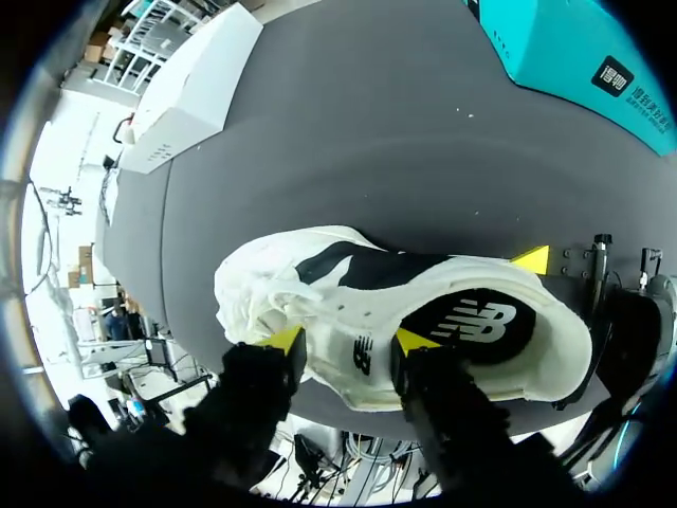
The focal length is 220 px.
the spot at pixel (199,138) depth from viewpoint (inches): 11.2
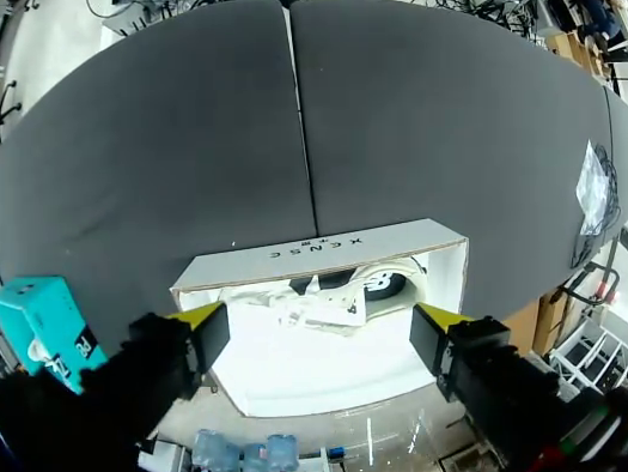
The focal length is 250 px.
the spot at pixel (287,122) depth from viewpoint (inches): 12.3
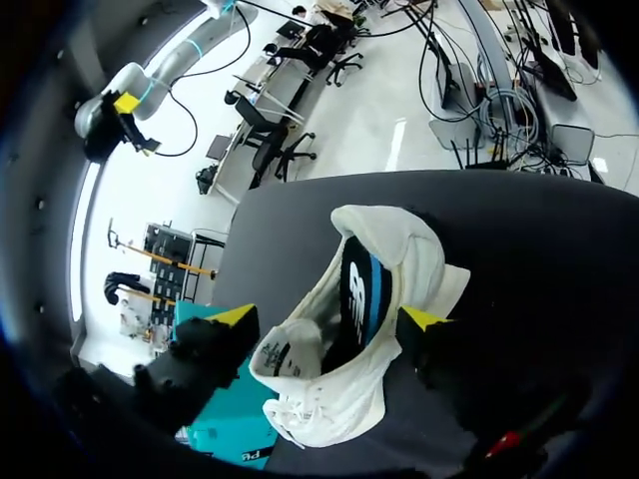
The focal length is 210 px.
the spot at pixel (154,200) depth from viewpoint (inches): 85.2
